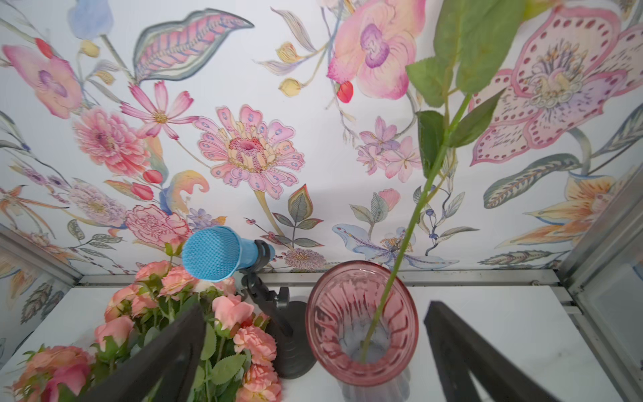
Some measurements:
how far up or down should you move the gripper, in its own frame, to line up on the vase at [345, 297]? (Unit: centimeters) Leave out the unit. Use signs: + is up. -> -10.7
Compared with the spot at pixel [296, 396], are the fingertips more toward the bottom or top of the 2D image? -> Top
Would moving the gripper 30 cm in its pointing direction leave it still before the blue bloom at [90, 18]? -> No
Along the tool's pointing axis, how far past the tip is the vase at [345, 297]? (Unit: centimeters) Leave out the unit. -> 10.1
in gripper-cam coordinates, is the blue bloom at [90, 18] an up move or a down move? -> up
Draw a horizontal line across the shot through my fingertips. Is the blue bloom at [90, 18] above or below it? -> Above
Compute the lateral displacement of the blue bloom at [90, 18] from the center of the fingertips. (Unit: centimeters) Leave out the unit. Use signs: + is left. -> +23.9
